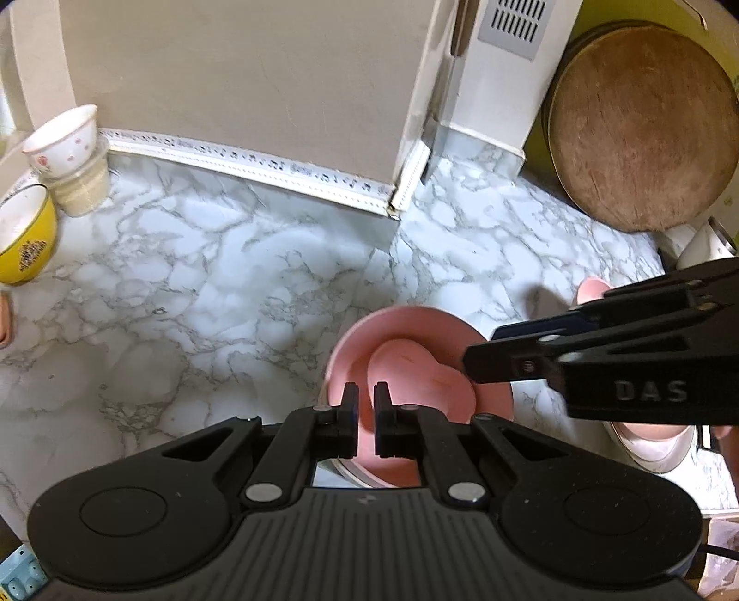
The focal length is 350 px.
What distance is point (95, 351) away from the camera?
24.7cm

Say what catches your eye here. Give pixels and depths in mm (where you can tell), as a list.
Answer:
- pink bear-shaped plate [591,289]: 299 mm
- round wooden board [642,125]
- pink heart-shaped dish [416,370]: 220 mm
- round pink bowl [351,342]: 195 mm

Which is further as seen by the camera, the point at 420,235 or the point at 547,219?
the point at 547,219

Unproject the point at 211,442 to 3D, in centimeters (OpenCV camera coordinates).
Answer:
(-4.2, 3.6, 8.2)

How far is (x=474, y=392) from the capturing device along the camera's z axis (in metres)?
0.214

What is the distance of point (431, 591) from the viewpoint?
3.6 cm

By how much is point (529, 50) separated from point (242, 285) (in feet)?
1.514

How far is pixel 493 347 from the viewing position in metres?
0.146

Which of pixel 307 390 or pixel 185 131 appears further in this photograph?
pixel 185 131

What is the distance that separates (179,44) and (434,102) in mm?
292

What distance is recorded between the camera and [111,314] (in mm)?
270

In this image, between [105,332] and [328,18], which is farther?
[105,332]

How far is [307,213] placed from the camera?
1.129 feet

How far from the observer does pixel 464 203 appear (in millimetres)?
437

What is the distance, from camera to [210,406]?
9.65 inches

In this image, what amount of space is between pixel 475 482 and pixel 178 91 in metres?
0.402

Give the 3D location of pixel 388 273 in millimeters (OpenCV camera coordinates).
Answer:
(22, -35, 345)

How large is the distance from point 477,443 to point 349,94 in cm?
26.6
